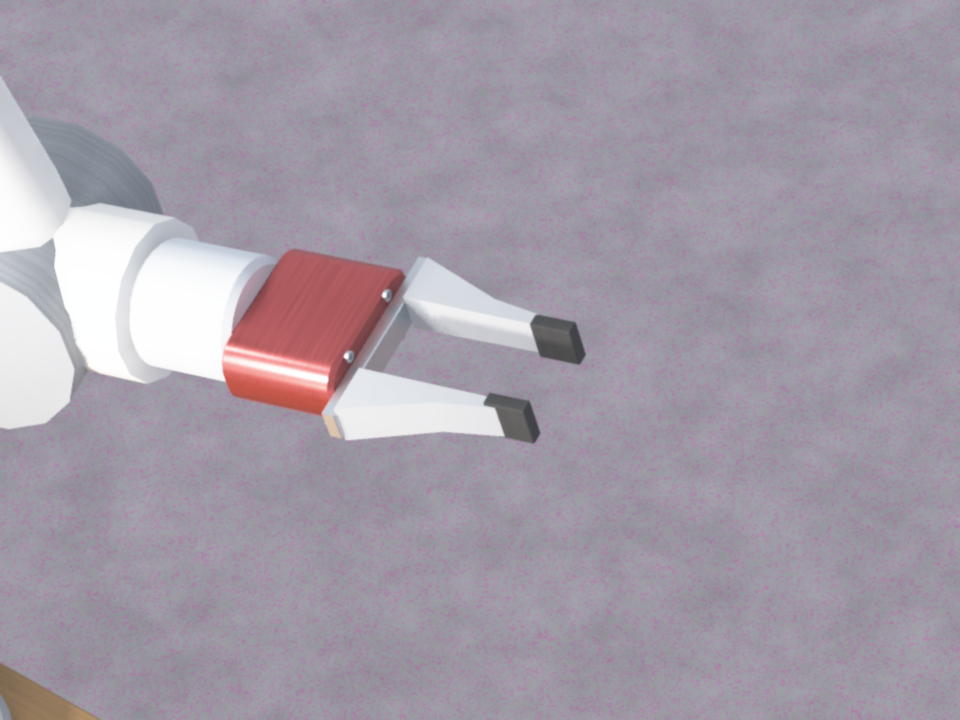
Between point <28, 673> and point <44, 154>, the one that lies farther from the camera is point <28, 673>.
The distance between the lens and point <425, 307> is 1.63 metres.
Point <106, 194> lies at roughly 1.70 metres from the camera.
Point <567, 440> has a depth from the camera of 3.42 metres.
